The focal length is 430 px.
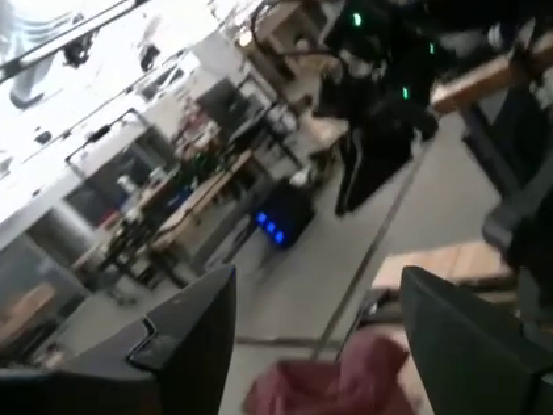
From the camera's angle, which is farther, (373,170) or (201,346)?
(373,170)

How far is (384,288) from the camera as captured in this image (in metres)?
0.87

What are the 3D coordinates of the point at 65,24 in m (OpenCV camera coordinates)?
(-1.476, -1.280, 3.013)

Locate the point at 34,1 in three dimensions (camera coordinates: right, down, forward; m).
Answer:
(-1.601, -1.363, 2.864)

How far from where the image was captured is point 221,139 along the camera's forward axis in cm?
401.3

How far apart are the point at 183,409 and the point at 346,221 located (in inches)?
130.69

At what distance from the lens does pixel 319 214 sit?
12.469ft

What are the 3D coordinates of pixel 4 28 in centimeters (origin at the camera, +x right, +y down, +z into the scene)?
(-178.3, -117.6, 283.8)

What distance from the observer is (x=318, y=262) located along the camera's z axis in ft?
10.16

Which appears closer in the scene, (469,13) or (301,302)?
(469,13)

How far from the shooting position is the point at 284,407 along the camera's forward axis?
0.43 meters

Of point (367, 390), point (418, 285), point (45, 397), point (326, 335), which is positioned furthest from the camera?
point (326, 335)

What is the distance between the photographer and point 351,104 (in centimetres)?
42.9

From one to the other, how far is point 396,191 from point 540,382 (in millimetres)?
3168

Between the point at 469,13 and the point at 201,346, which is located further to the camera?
the point at 469,13

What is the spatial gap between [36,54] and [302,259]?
2.32 m

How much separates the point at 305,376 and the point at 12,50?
3229 mm

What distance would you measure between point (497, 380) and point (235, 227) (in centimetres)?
369.4

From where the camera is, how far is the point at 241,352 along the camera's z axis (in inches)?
114.84

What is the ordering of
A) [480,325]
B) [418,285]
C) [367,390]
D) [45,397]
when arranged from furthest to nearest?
1. [367,390]
2. [418,285]
3. [480,325]
4. [45,397]

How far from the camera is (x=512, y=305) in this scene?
61.9cm

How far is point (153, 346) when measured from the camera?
6.5 cm
